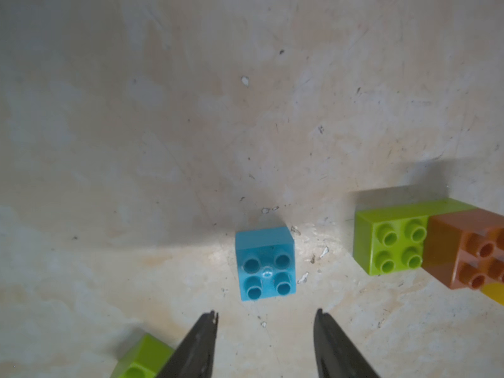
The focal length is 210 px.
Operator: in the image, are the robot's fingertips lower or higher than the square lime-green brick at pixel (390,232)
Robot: lower
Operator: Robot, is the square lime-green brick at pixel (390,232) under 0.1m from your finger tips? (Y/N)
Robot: Y
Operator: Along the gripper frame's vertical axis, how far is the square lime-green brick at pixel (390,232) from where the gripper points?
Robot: 0.023m up
